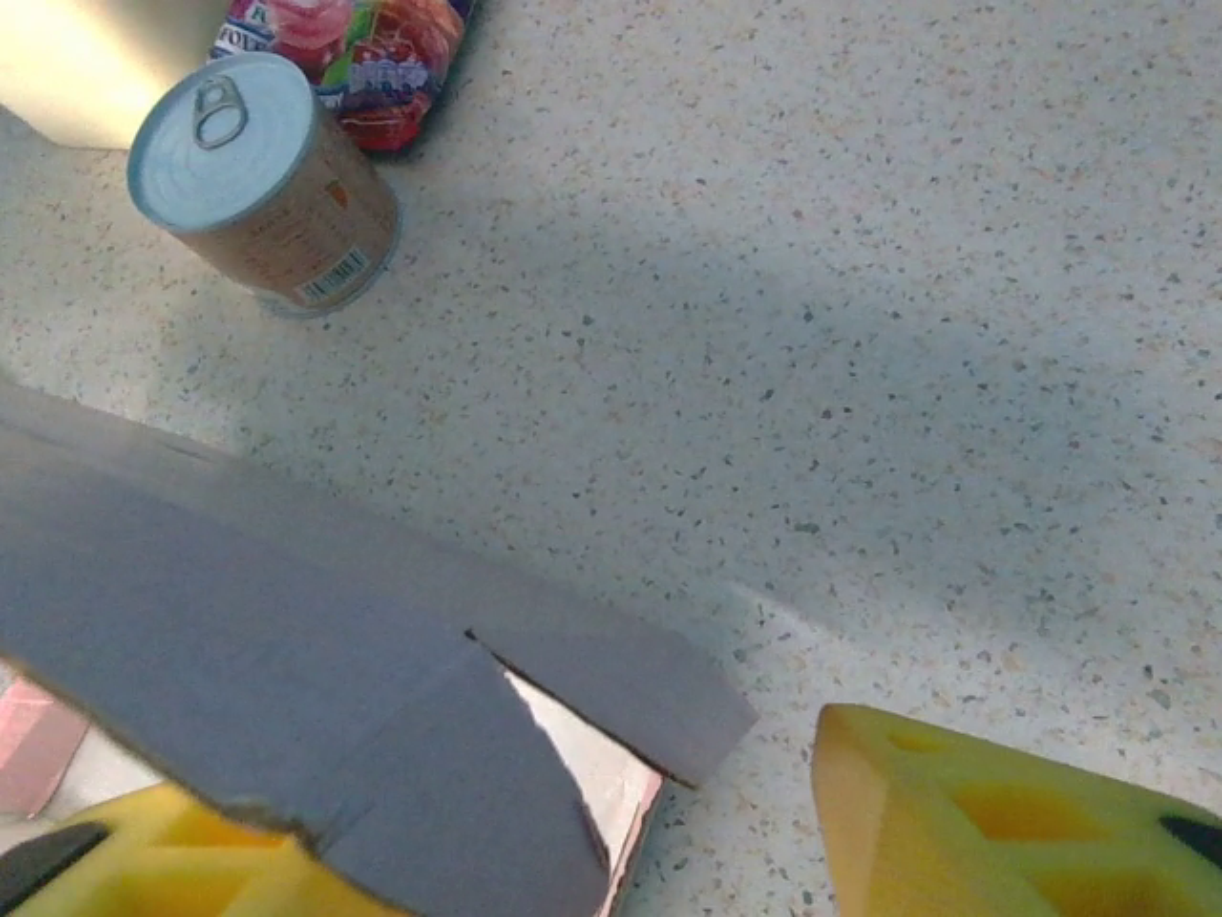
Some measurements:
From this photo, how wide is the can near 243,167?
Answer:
6.8cm.
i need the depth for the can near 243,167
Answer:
25.5cm.
